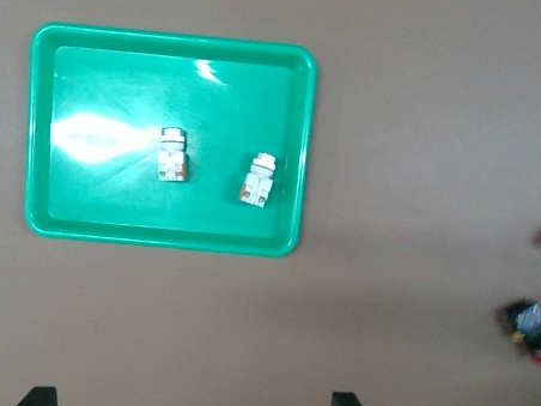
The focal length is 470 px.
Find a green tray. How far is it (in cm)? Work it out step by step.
Pixel: (101, 195)
Opposite edges: (29, 128), (308, 153)
Span in pixels = √((308 − 29)² + (153 − 128)²) = 280 px
Real span ≈ 33.9 cm
Distance = focal length × real span / span in pixels = 470 × 33.9 / 280 = 56.9 cm
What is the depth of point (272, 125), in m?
0.578
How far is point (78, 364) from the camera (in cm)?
61.8
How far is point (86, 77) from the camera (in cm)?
56.6
